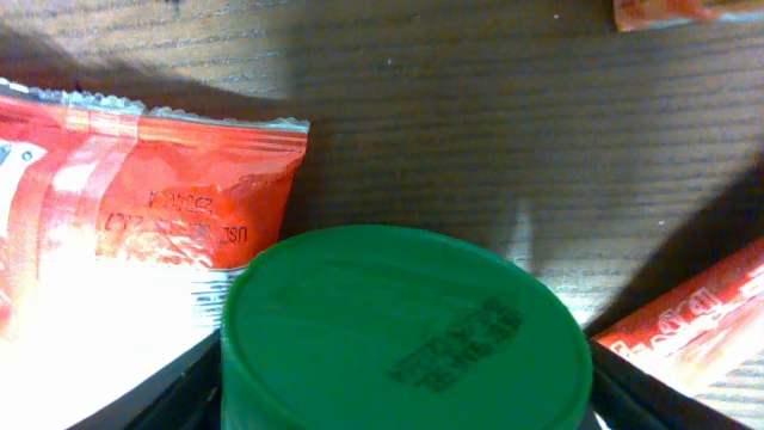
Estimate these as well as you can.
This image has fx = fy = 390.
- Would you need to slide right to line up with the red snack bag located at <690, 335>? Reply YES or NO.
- YES.
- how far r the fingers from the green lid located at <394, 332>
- 2.7 centimetres.
